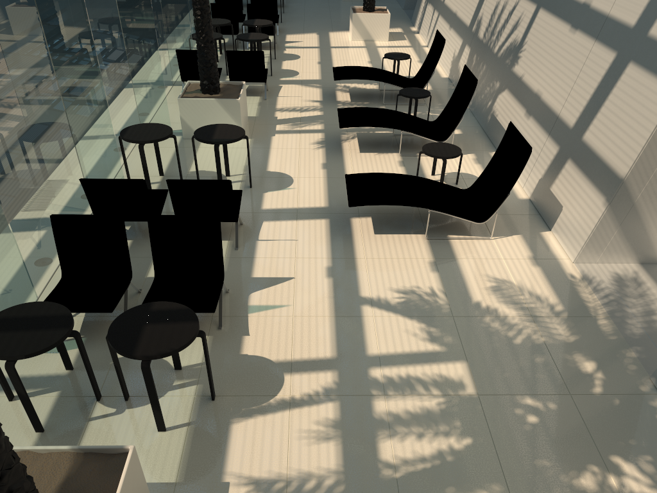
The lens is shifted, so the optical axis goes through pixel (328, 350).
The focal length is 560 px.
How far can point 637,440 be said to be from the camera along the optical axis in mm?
4541

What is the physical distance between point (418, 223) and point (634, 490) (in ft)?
13.9

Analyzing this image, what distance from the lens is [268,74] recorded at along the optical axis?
40.6 feet

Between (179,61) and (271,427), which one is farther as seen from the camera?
(179,61)

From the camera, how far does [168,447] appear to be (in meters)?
4.39

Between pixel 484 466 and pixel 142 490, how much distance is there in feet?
8.23

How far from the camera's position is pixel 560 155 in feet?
23.8

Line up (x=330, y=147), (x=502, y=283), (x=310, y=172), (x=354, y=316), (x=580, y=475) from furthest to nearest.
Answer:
(x=330, y=147) > (x=310, y=172) > (x=502, y=283) > (x=354, y=316) > (x=580, y=475)

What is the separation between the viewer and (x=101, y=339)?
5373 millimetres

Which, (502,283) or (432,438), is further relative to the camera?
(502,283)

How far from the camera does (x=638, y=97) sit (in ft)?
19.4

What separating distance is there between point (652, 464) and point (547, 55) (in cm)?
637

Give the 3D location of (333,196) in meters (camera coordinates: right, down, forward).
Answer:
(0.07, -2.15, 7.82)

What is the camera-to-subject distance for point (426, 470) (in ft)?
14.0

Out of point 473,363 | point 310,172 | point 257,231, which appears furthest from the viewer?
point 310,172

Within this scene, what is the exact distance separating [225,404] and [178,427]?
0.44 metres

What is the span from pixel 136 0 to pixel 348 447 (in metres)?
7.64

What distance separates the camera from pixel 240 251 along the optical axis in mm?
6656

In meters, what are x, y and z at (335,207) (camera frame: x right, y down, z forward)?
(0.10, -1.93, 7.57)

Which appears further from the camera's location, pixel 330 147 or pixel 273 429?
pixel 330 147

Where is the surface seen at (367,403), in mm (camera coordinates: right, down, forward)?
(338, 452, 4795)

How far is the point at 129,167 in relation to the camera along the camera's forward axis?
27.7 ft

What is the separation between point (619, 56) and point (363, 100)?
5682 millimetres
